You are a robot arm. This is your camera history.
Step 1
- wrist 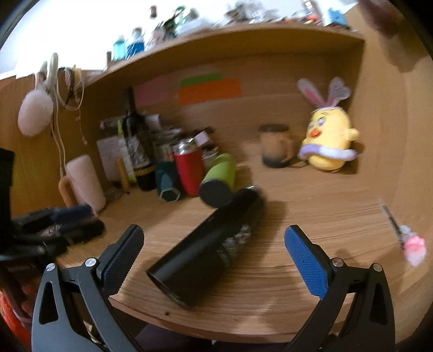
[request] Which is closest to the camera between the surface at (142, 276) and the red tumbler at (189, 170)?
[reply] surface at (142, 276)
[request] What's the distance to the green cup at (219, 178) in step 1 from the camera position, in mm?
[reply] 300
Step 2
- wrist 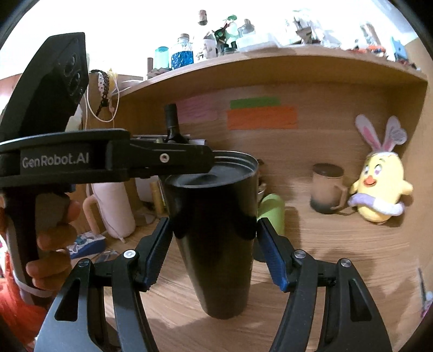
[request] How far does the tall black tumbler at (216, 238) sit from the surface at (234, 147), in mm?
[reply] 421
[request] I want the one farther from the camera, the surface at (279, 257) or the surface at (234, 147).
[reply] surface at (234, 147)
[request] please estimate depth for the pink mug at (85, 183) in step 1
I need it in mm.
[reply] 319
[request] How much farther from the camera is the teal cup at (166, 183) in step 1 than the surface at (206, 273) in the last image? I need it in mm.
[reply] 247
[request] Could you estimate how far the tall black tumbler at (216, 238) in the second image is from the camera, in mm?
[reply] 96
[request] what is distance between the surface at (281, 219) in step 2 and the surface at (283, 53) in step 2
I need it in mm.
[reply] 287
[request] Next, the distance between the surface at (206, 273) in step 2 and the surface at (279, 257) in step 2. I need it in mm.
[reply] 62
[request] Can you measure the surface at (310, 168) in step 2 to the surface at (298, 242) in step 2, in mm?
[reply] 227
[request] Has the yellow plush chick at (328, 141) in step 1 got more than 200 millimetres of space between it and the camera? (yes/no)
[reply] yes
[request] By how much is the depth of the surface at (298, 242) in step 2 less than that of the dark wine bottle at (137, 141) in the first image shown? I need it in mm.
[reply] 93
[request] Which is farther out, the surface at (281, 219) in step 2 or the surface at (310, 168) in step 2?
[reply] surface at (310, 168) in step 2
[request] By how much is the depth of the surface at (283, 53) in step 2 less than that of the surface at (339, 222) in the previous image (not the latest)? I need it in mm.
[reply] 33
